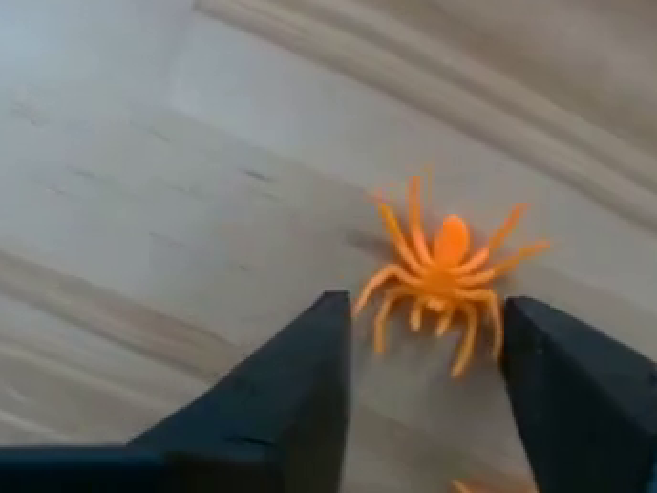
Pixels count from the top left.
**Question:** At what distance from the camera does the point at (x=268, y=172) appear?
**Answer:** Estimated at 10.4 cm.

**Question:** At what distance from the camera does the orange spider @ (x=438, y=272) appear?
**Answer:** Estimated at 10.2 cm.

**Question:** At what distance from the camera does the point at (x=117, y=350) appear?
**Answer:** Estimated at 11.2 cm.

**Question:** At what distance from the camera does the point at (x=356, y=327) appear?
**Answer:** Estimated at 10.6 cm.

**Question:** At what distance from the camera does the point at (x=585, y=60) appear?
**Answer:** Estimated at 9.5 cm.

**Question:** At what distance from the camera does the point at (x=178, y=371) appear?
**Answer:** Estimated at 11.2 cm.

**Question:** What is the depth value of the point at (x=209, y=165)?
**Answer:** 10.5 cm, roughly.

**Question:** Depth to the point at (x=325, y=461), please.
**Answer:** Approximately 8.0 cm.

